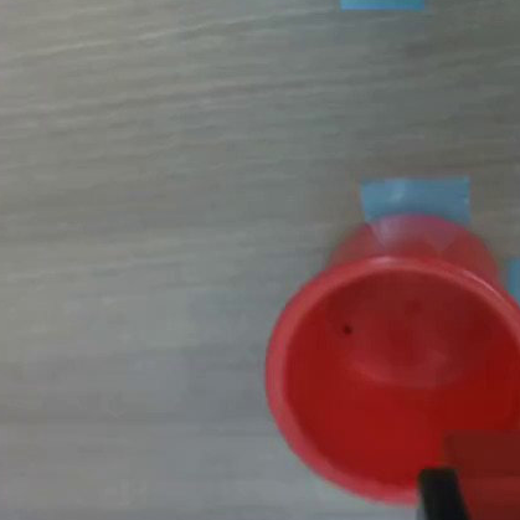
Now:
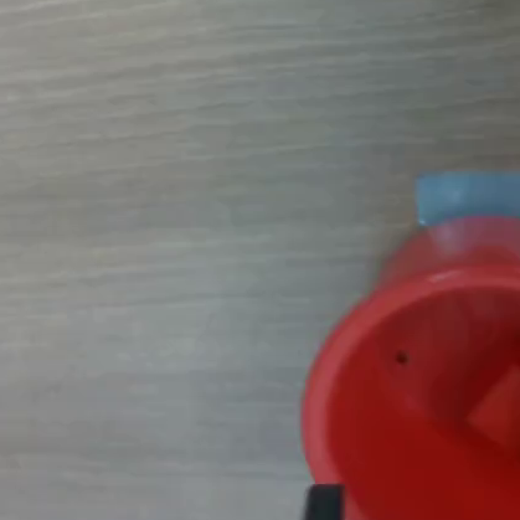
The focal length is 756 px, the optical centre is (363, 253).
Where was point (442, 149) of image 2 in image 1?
[380, 161]
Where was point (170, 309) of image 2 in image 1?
[162, 295]
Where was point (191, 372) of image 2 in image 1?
[180, 348]
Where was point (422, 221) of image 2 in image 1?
[366, 218]
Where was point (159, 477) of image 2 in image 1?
[154, 438]
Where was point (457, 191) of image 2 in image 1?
[393, 194]
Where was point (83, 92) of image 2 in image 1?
[90, 118]
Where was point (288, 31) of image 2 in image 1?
[255, 69]
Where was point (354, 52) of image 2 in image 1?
[308, 85]
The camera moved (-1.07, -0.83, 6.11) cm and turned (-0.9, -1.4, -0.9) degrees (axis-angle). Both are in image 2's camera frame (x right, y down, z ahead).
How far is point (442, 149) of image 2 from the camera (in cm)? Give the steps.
Same point in image 1: (380, 161)
Lens distortion: small
Without the rotation = (380, 161) rotated by (0.9, 1.4, 0.9) degrees = (400, 149)
Disparity in x = 400 - 442 = -42 px
Pixels from centre = 400 - 363 = 37 px
Depth = (focal length · move right - pixels from centre · move ahead) / disparity = (756 · (-1.07) - 37 · 6.11) / (-42) = (-808.92 - 226.07) / (-42) = -1034.99 / (-42) = 24.6 cm
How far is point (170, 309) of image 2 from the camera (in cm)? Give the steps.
Same point in image 1: (162, 295)
Lens distortion: small
Without the rotation = (162, 295) rotated by (0.9, 1.4, 0.9) degrees = (181, 280)
Disparity in y = 280 - 309 = -29 px
Pixels from centre = 280 - 253 = 27 px
Depth = (focal length · move down - pixels from centre · move ahead) / disparity = (756 · (-0.83) - 27 · 6.11) / (-29) = (-627.48 - 164.97) / (-29) = -792.45 / (-29) = 27.3 cm
